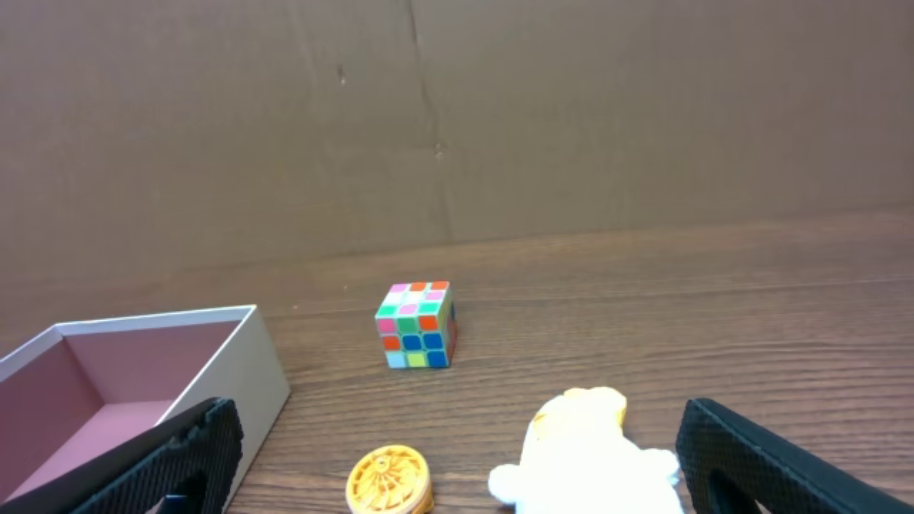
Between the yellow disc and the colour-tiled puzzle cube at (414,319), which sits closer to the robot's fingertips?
yellow disc
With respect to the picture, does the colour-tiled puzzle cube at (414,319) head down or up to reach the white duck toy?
down
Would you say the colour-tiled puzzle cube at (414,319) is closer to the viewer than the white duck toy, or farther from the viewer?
farther
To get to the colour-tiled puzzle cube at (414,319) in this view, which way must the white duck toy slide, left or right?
left
